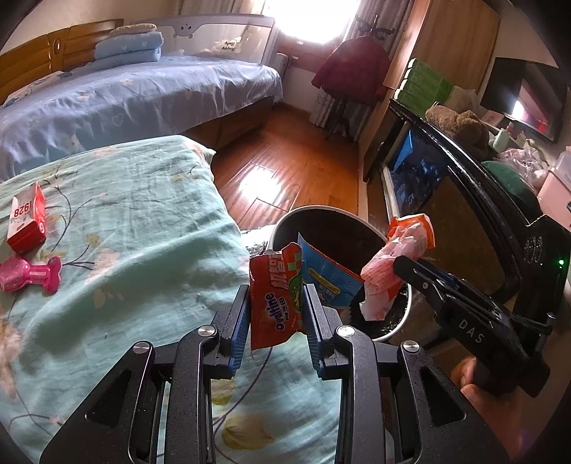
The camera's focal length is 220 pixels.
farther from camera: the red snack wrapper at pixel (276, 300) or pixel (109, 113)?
pixel (109, 113)
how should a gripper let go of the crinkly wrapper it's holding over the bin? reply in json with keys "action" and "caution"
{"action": "keep it above the bin opening, then open the jaws so it drops in", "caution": "don't knock the rim of the bin"}
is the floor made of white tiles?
no, it's reddish-brown wood
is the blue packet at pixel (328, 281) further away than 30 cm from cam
no
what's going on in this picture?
two black grippers, one held by a person's hand, are holding crumpled wrappers over a dark round bin beside a bed in a cluttered bedroom.
